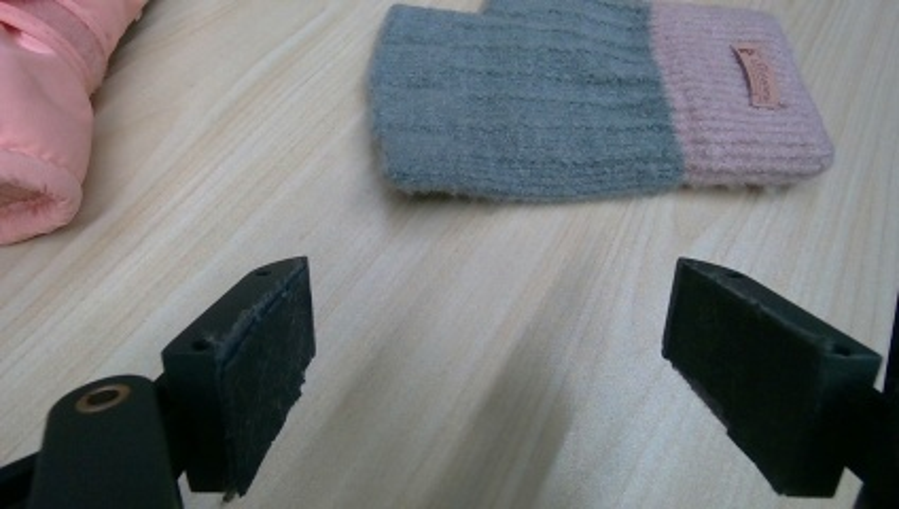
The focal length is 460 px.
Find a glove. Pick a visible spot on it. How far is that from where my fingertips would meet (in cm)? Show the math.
Where the fingertips would meet: at (488, 285), depth ≈ 11.4 cm
Glove: at (592, 100), depth ≈ 15.9 cm
Forward = object depth - fingertip depth = 15.9 - 11.4 = 4.5 cm
Right of the fingertips ≈ 4.0 cm
Down from the fingertips ≈ -6.1 cm
Distance = sqrt(forward^2 + right^2 + down^2) = sqrt(4.5^2 + 4.0^2 + (-6.1)^2) = 8.6 cm
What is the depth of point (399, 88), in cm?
15.6
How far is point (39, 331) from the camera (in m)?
0.121
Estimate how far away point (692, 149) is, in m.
0.152
